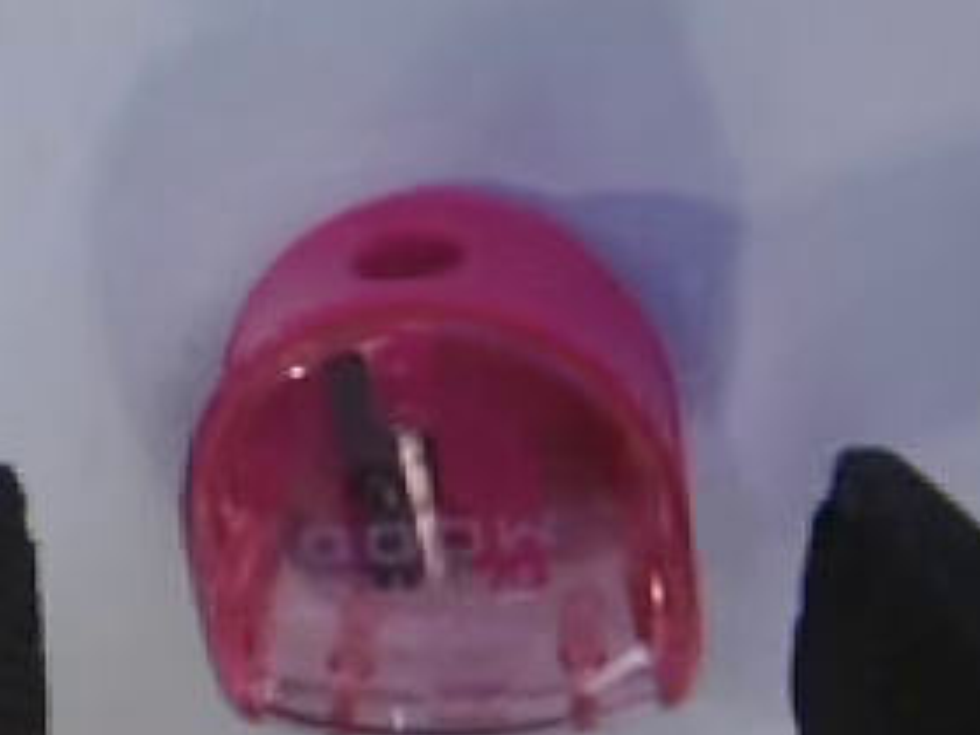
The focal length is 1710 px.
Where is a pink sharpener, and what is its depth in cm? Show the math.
Position in the image: (435, 526)
Opposite edges: (189, 485), (681, 443)
Span in the image = sqrt((681 - 189)**2 + (485 - 443)**2) = 494 px
Physical span ~ 3.5 cm
Distance from the camera = focal length * physical span / span in the image = 1710 * 3.5 / 494 = 12.1 cm
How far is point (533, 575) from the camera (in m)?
0.124
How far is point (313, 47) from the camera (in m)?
0.127
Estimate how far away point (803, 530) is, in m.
0.139
